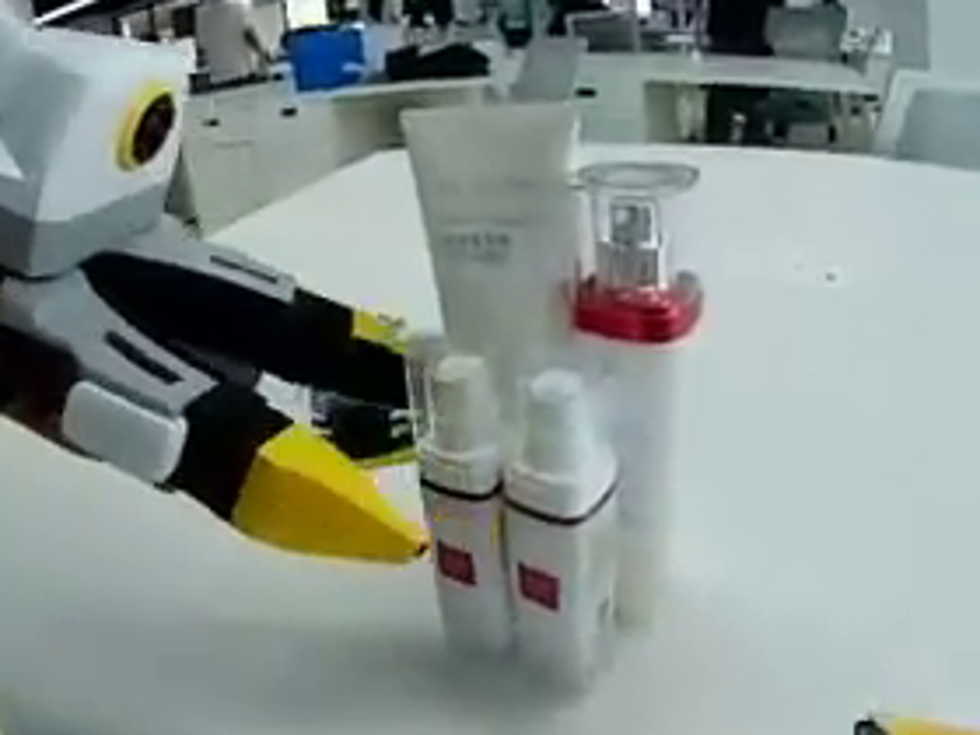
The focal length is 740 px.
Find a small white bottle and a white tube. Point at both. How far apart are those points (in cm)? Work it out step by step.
Small white bottle: at (561, 481), depth ≈ 20.5 cm
White tube: at (491, 166), depth ≈ 23.1 cm
Offset in the image plane ≈ 10.1 cm
Depth offset = 23.1 − 20.5 = 2.6 cm
Straight-line distance = √(offset in the image plane² + depth offset²) = √(10.1² + 2.6²) = 10.4 cm
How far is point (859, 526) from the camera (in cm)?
29.6
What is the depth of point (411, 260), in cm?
69.8
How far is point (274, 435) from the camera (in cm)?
18.5
